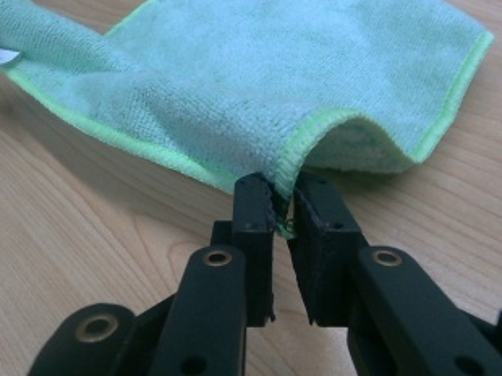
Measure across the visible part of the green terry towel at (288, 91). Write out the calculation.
Actual size ≈ 22.2 cm
Edges: (28, 91), (463, 91)
Size in the image = 463 - 28 = 435 px
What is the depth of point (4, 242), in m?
0.169
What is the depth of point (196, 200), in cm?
16.4
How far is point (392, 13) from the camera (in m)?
0.200
